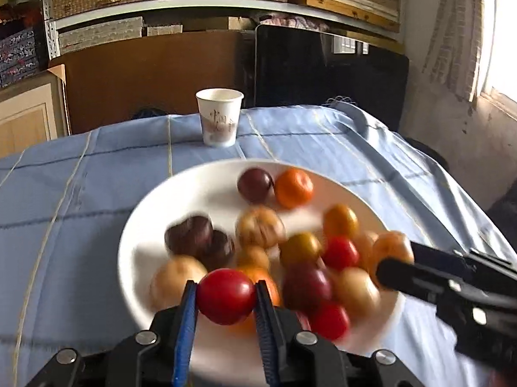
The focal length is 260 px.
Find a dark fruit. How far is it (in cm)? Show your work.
Location: (255, 182)
Endpoints: (246, 200), (262, 169)
Size in pixels = √((262 - 246)² + (200 - 169)²) = 35 px
True size ≈ 3.9 cm
Distance = focal length × true size / size in pixels = 260 × 3.9 / 35 = 29.0 cm
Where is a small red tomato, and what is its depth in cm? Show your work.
Location: (225, 296)
Endpoints: (226, 268), (226, 324)
Size in pixels = 324 - 268 = 56 px
True size ≈ 2.6 cm
Distance = focal length × true size / size in pixels = 260 × 2.6 / 56 = 12.1 cm
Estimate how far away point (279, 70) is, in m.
1.026
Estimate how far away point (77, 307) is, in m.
0.203
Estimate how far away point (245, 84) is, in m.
1.120
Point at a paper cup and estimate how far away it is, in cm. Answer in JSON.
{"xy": [218, 105], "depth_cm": 36.0}
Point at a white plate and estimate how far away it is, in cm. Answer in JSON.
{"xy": [227, 358], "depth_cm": 16.6}
